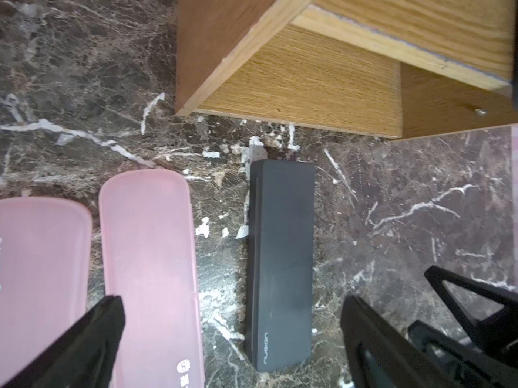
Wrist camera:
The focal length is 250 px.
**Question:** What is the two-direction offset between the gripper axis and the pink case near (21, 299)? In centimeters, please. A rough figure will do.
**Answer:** left by 14, then down by 7

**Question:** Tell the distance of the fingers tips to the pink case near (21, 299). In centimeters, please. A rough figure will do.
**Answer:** 17

